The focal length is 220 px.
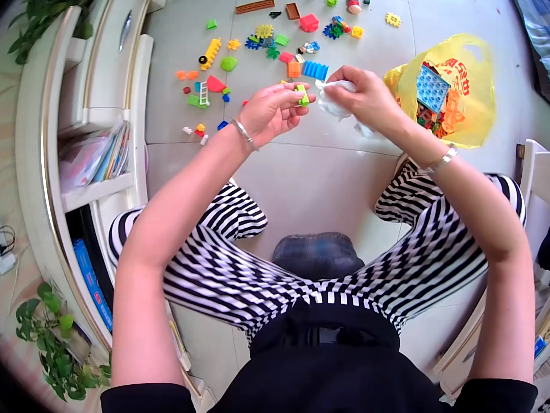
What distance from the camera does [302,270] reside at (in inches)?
20.10

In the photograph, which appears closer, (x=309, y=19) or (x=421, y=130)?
(x=421, y=130)

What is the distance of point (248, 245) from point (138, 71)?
2.311ft

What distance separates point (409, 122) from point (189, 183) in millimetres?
274

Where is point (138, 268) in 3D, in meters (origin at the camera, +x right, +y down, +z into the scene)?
(-0.153, 0.068, 0.208)

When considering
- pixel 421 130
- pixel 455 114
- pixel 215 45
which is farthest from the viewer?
pixel 215 45

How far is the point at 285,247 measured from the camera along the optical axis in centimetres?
64.1

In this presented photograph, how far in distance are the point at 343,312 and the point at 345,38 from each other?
72.3 cm

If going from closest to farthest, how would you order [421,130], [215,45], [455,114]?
[421,130] → [455,114] → [215,45]

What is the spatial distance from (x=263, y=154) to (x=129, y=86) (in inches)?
20.00

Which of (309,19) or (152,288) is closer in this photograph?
(152,288)

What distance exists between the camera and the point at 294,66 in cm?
55.3

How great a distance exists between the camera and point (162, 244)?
0.771 feet

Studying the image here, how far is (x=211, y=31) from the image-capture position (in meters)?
0.550

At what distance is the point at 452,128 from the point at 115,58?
38.25 inches

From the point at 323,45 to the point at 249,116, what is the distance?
47.8 cm

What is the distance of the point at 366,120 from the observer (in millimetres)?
241

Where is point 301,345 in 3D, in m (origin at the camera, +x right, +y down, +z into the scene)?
(0.039, 0.212, 0.291)

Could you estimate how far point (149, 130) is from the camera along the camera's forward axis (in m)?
0.690

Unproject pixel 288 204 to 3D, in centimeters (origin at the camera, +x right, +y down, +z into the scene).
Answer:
(4.1, -0.6, 68.4)

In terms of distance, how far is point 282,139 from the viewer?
25.14 inches

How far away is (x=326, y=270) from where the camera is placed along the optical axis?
50.2cm

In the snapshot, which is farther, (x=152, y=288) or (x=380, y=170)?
(x=380, y=170)
